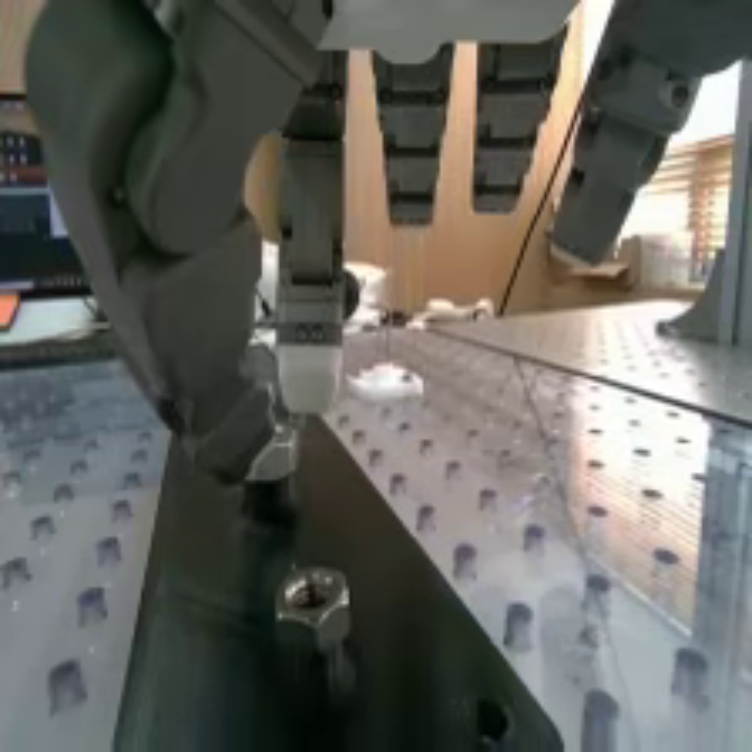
Which wording, closer to or farther from, turns 'the monitor is ___ the lens than the larger nut at column 310, row 605' into a correct statement?
A) farther from B) closer to
Answer:
A)
Which is horizontally closer to the image's right edge, the larger nut at column 310, row 605 or the monitor?
A) the monitor B) the larger nut
Answer:
B)
In a depth map coloured red for near and blue for far, would the monitor be redder than the larger nut at column 310, row 605?
A) no B) yes
Answer:
A)
Of left or right, which half of the picture lacks the monitor?
A) right B) left
Answer:
A)
Pushing a blind up over this picture from the bottom, which disappears first: the monitor or the larger nut at column 310, row 605?
A) the monitor B) the larger nut
Answer:
B)
